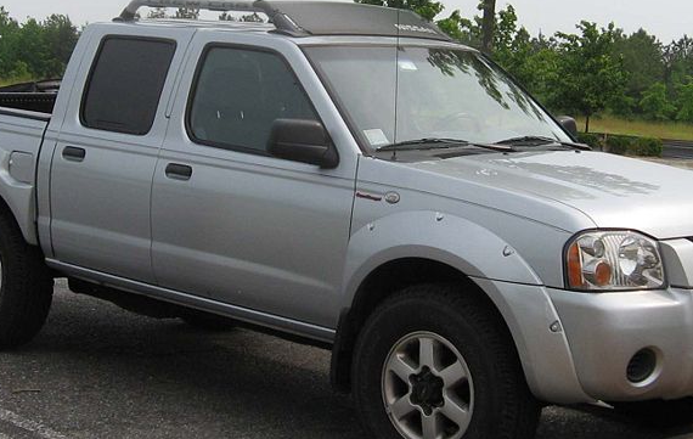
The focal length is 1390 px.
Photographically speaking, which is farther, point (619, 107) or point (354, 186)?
point (619, 107)

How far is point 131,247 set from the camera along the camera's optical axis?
710 cm

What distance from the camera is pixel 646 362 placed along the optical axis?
545cm

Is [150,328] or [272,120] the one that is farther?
[150,328]

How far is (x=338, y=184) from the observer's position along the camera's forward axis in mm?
6192

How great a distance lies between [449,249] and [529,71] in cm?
4826

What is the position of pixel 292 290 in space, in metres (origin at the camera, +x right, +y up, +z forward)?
(-0.25, -0.32, 6.36)

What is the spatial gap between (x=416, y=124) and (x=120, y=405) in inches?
83.1

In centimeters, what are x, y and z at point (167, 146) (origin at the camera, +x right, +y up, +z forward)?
(-90, 37, 699)

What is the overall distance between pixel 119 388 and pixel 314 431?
4.14 ft

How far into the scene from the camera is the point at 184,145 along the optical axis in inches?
272

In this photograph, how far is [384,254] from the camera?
5897 mm

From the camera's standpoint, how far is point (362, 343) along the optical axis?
19.5 ft

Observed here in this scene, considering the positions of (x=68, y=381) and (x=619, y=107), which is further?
(x=619, y=107)

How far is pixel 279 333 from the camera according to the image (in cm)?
662

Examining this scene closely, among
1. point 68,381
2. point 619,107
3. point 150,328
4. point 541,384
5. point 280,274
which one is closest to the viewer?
point 541,384

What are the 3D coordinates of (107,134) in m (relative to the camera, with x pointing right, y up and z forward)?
(-1.26, 0.45, 7.34)

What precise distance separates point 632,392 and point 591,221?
2.24 ft

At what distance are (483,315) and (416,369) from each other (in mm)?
399

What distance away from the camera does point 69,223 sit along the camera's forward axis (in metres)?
7.47

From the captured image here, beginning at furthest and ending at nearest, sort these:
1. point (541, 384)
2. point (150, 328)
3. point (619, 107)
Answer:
point (619, 107)
point (150, 328)
point (541, 384)

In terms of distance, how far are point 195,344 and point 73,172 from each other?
5.71ft

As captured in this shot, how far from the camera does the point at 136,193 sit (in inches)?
278
